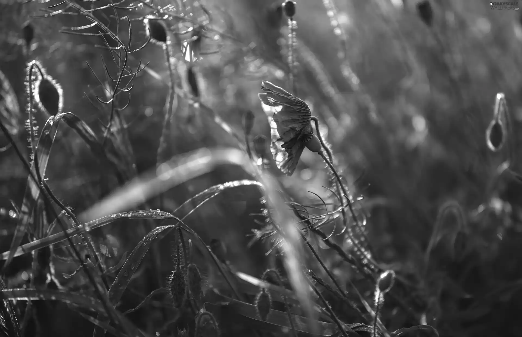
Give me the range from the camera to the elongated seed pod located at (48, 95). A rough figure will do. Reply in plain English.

The elongated seed pod located at (48, 95) sits 310 millimetres from the camera.

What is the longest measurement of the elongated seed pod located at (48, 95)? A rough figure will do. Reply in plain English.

The real-world length of the elongated seed pod located at (48, 95) comes to approximately 24 millimetres.

